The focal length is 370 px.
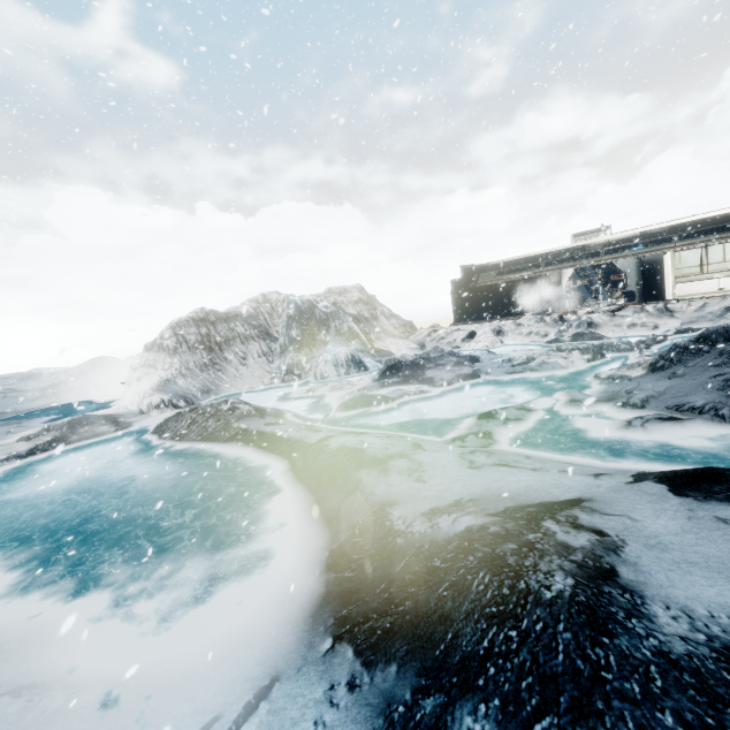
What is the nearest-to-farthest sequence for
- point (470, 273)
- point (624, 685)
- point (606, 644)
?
point (624, 685), point (606, 644), point (470, 273)

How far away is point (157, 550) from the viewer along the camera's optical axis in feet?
20.6

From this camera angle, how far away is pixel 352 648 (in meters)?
3.37

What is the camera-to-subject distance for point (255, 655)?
3.73 meters

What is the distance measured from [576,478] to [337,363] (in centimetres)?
1542

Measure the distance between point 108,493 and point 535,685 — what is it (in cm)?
1026

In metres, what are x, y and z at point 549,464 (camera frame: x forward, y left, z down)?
(6.15, -3.08, 1.66)

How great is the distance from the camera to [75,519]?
809 centimetres

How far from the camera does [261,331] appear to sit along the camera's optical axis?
2600cm

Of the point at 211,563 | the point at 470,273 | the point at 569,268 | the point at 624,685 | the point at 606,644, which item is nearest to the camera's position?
the point at 624,685

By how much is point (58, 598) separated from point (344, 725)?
5.03 m

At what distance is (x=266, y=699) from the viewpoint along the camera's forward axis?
321cm

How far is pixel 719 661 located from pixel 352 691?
8.57 ft

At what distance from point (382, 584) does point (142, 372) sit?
841 inches

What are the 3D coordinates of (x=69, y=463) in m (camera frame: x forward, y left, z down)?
(12.44, 9.98, 3.33)

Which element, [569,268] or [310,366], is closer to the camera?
[310,366]

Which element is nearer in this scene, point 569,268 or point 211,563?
point 211,563

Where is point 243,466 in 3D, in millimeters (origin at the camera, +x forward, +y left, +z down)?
(9242, 3044, 2556)

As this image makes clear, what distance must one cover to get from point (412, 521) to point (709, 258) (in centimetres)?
2424

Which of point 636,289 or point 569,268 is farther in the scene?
point 569,268

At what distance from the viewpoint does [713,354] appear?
898 cm

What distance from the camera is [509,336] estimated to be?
73.9 feet

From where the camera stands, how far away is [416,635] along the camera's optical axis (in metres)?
3.22
